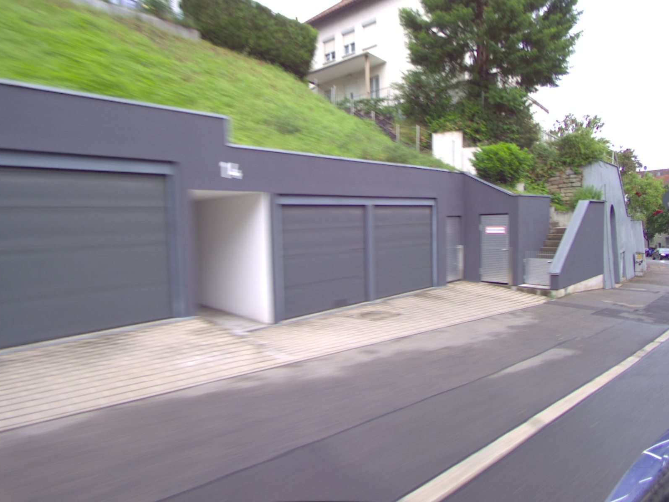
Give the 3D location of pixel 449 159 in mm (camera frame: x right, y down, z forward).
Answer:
(4014, -3074, 14585)

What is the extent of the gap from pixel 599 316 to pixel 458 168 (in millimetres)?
5484

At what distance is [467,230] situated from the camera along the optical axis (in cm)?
1272

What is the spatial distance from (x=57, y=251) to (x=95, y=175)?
1138 mm

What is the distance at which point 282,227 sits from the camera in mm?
8182

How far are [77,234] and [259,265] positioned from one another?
10.6ft

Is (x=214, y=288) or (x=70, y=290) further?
(x=214, y=288)

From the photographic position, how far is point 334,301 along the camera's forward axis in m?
9.19

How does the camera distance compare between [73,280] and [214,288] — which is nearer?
[73,280]

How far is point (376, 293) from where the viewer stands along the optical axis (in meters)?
10.1

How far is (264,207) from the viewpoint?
25.9 ft

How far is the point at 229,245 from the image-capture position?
352 inches

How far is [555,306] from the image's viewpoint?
9472mm

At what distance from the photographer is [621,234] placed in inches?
627

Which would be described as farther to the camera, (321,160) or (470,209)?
(470,209)

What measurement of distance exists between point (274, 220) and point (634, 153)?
28049 mm

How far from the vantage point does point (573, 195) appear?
542 inches

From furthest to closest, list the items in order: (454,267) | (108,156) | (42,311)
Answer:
1. (454,267)
2. (108,156)
3. (42,311)

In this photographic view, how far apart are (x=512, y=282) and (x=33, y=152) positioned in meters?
11.3

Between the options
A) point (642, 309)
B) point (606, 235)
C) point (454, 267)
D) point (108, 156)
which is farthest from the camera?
point (606, 235)

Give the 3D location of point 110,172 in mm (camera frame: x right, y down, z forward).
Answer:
(-3297, -1103, 6002)

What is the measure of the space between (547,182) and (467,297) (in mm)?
7003

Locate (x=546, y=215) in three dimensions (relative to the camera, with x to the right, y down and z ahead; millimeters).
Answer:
(6442, -1037, 12793)
